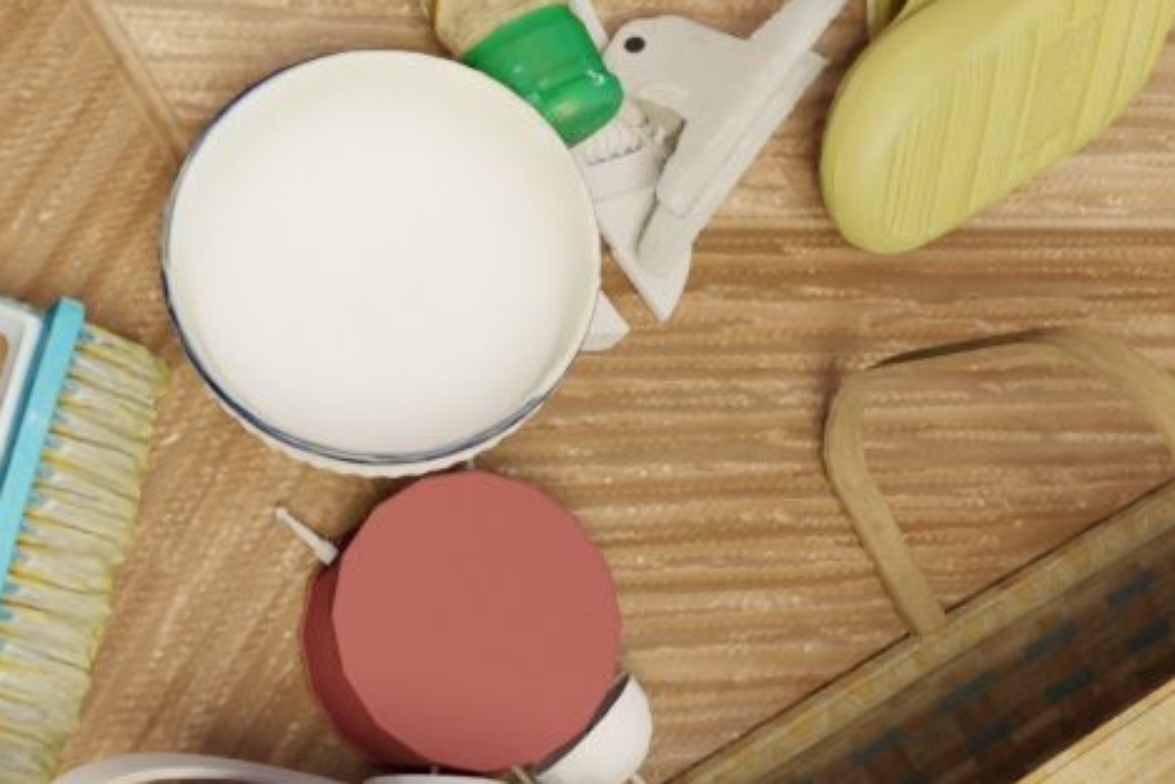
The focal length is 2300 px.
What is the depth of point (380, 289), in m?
0.61
